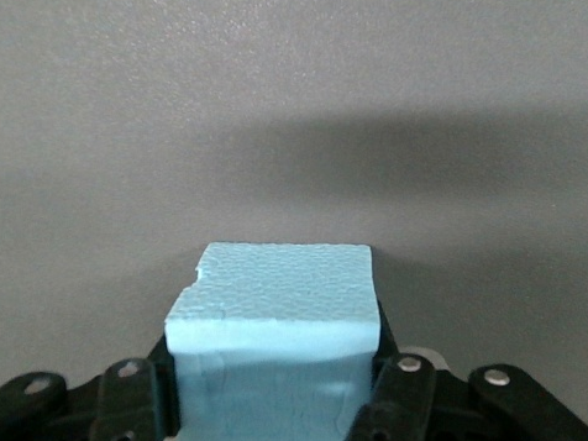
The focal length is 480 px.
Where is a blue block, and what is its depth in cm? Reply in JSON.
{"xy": [273, 335], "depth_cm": 12.2}
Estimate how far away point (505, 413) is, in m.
0.098
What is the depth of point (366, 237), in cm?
16.8
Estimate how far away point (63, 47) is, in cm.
16.1
